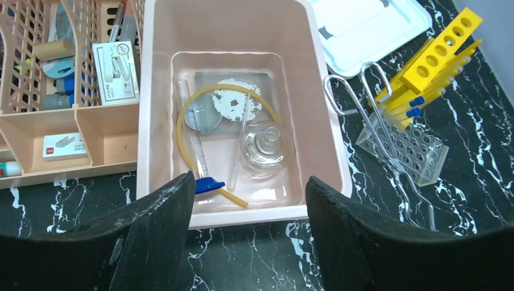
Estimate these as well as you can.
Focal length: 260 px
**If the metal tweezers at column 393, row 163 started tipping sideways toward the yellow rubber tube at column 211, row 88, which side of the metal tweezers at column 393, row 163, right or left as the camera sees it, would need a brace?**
left

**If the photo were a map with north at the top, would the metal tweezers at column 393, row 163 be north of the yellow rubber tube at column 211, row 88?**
no

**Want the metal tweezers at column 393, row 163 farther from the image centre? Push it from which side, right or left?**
left

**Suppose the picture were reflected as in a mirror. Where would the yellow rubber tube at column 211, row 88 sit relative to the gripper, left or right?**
right

